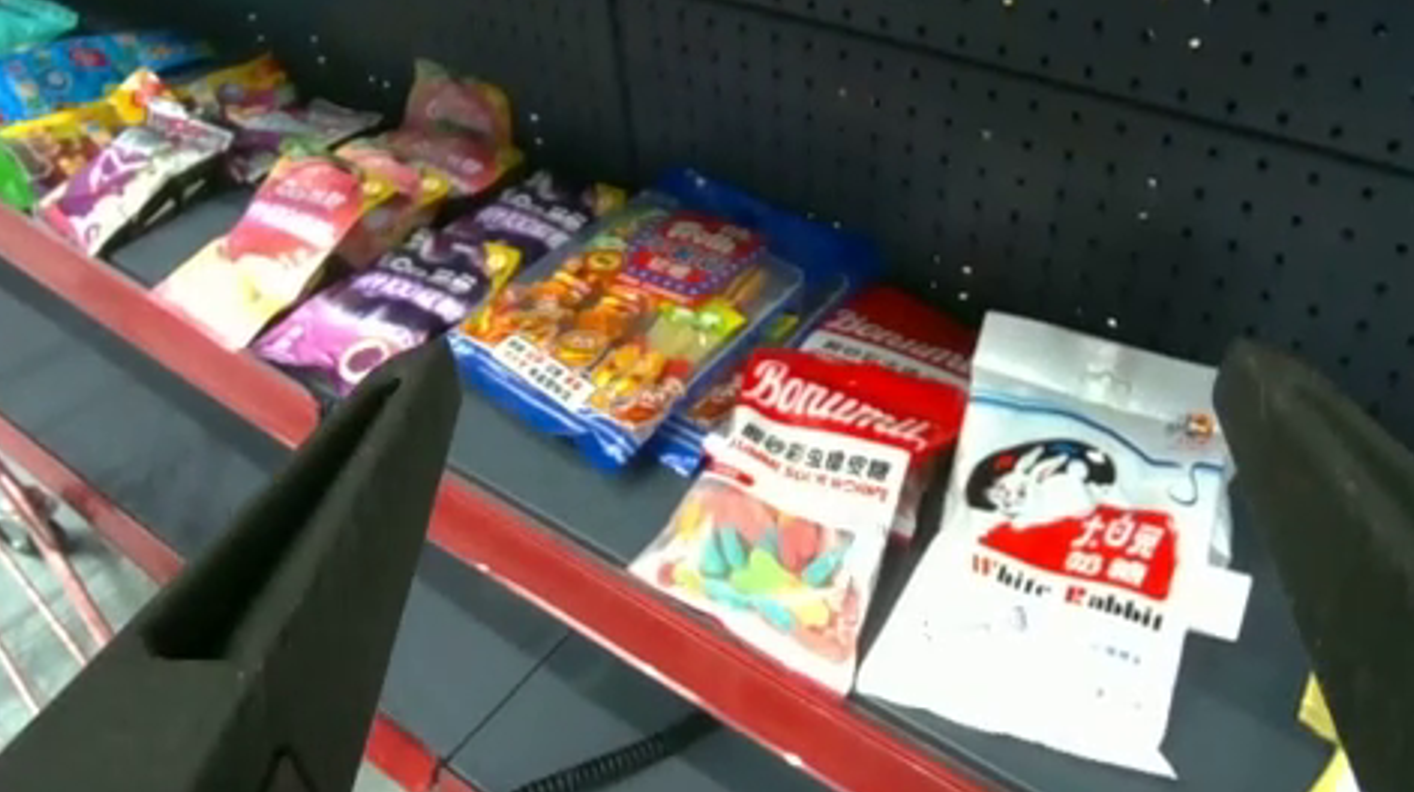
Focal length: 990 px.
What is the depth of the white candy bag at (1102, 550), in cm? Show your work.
Actual size ≈ 14.0 cm
Edge pixels: (949, 504), (1245, 594)
Apparent size = √((1245 - 949)² + (594 - 504)²) = 309 px
Distance from the camera = focal length × actual size / apparent size = 990 × 14.0 / 309 = 44.9 cm
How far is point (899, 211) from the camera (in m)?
0.644
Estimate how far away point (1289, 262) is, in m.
0.524
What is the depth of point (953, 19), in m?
0.543
